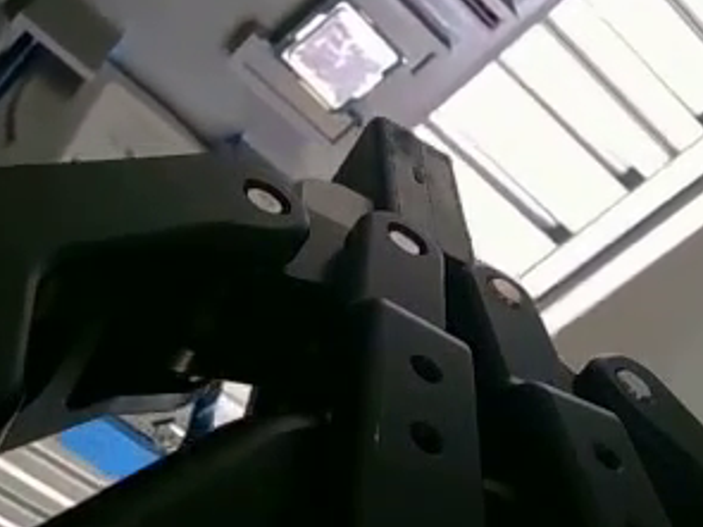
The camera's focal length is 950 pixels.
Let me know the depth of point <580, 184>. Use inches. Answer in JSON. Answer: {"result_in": 15.7}
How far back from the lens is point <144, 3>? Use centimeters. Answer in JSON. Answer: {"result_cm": 34.9}
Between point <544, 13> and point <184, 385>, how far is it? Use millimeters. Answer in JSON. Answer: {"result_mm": 279}
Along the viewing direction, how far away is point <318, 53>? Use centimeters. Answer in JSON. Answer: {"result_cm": 34.7}
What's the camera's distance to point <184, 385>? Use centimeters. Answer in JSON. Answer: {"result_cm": 10.5}
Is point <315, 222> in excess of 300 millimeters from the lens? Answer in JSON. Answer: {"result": false}
